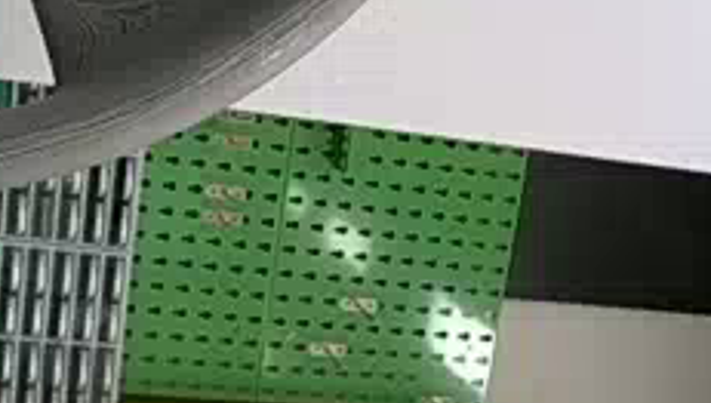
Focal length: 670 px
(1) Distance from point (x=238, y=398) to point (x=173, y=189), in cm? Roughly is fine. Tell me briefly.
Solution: A straight line from point (x=173, y=189) to point (x=238, y=398) would be 44 centimetres long.
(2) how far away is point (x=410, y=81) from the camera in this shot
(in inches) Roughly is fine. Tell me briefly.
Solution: In camera coordinates, point (x=410, y=81) has a depth of 17 inches.
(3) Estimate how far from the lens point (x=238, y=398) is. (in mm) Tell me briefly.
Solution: The camera is separated from point (x=238, y=398) by 1324 millimetres.
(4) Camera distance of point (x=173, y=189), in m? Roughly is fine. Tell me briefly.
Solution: The range from the camera to point (x=173, y=189) is 1.23 metres.
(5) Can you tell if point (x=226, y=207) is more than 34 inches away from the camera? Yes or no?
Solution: yes
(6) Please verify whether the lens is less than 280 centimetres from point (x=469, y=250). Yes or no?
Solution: yes
